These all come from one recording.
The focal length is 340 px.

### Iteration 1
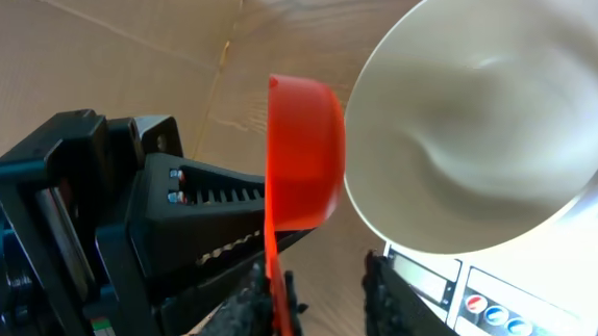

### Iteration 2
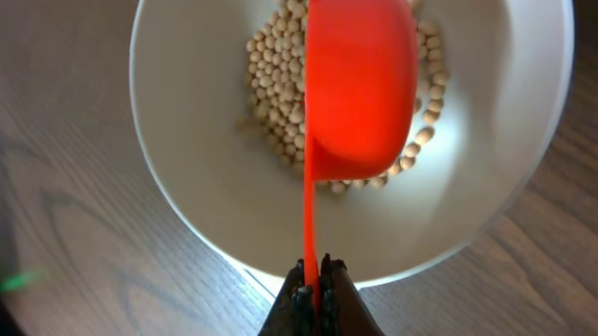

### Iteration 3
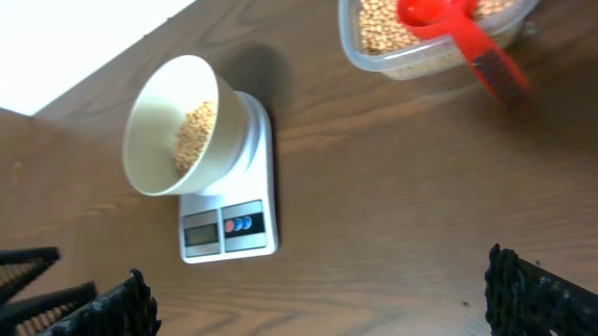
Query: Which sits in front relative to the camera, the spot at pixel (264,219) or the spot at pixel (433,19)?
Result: spot at pixel (433,19)
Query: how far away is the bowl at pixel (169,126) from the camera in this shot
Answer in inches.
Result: 18.1
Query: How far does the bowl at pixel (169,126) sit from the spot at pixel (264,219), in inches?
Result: 7.5
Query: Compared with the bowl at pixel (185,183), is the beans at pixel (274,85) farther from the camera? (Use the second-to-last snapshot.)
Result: Yes
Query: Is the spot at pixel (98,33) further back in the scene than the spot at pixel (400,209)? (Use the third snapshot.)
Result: Yes
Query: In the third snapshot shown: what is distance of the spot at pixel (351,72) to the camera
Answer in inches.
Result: 15.2
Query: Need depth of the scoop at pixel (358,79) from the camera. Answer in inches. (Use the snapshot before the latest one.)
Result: 3.5
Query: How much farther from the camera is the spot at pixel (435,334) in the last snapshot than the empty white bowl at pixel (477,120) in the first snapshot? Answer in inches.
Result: 1.5
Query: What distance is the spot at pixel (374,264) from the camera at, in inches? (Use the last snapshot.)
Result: 12.6
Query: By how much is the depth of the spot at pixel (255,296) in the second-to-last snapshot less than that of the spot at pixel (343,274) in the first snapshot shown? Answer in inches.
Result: 4.0
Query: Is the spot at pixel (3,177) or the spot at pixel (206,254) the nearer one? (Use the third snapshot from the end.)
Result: spot at pixel (3,177)
